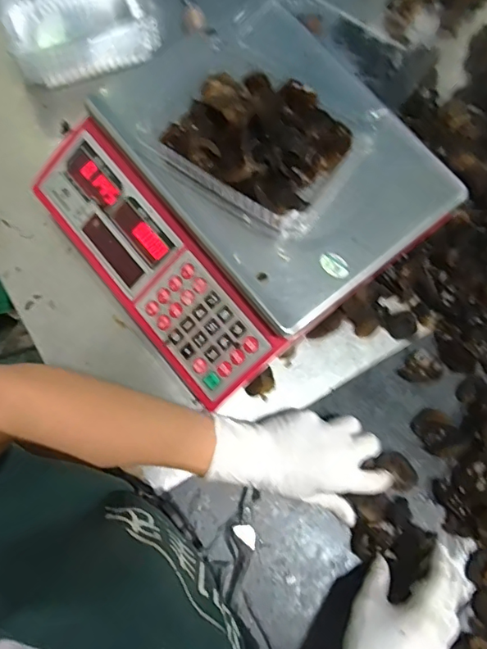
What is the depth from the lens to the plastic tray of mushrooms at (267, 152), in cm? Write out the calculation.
Edges: (169, 124), (312, 221)
Real span parallel to the image plane ~ 15.1 cm
Span in pixels = sqrt((312 - 169)**2 + (221 - 124)**2) = 173 px
Focal length ~ 520 px
Depth = focal length * real span / span in pixels = 520 * 15.1 / 173 = 45.4 cm
